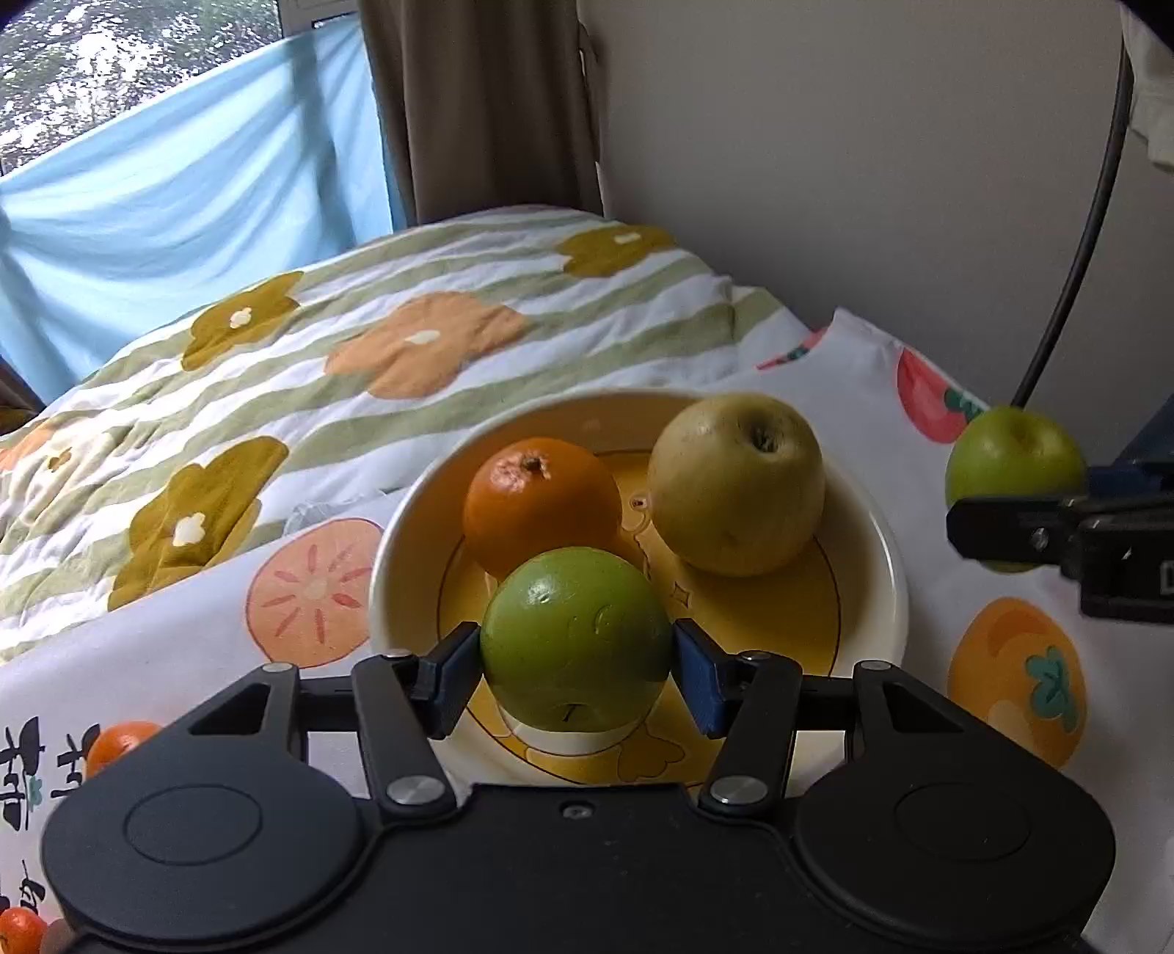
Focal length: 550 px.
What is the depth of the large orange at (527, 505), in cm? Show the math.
True size: about 5.9 cm
Edges: (463, 524), (613, 480)
Size in the image = sqrt((613 - 463)^2 + (524 - 480)^2) = 156 px
Depth = focal length * true size / size in the image = 550 * 5.9 / 156 = 20.8 cm
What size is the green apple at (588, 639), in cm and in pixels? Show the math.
True size: about 4.8 cm
Edges: (480, 639), (671, 639)
Size in the image = 671 - 480 = 191 px
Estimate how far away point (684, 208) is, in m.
1.033
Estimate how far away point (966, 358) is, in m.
0.622
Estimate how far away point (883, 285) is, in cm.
70.3
